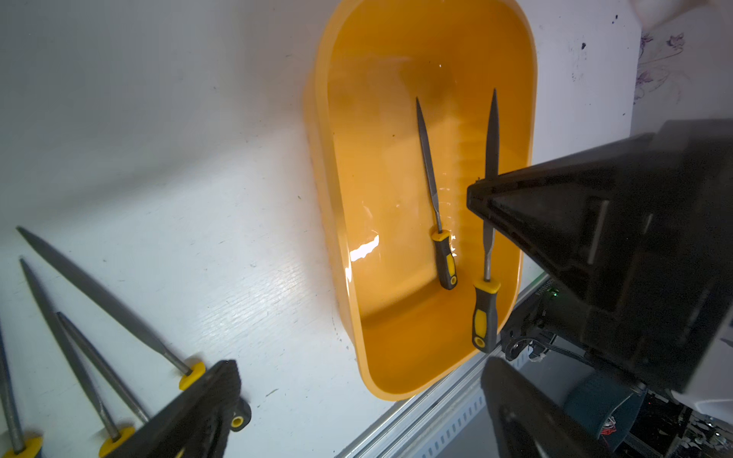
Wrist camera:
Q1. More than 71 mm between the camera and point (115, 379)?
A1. Yes

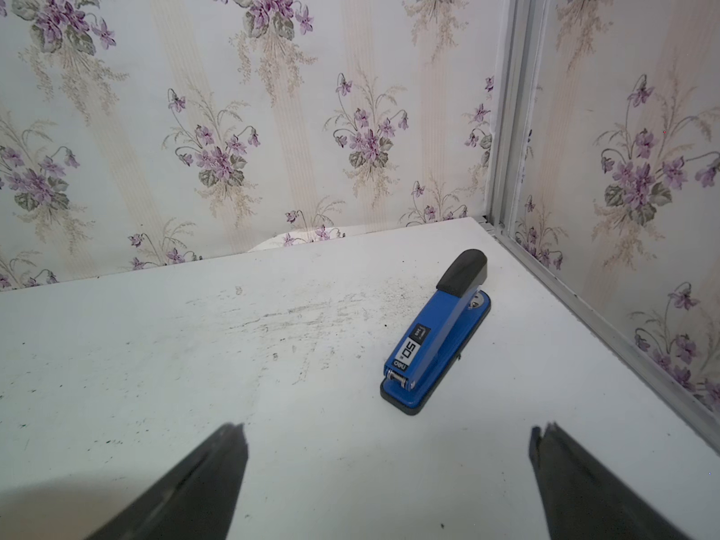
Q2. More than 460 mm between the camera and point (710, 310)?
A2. No

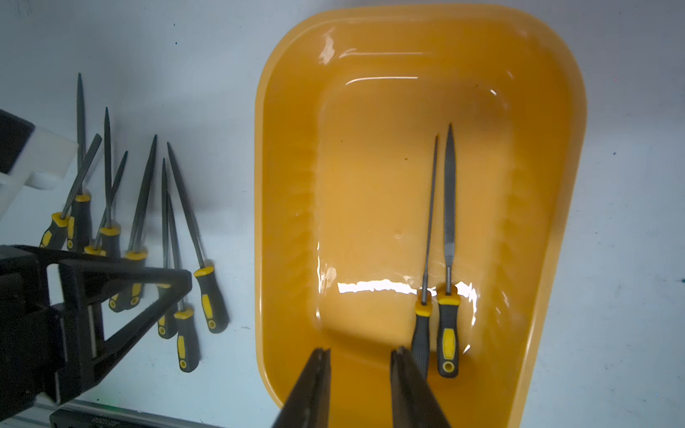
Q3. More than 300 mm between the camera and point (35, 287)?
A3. No

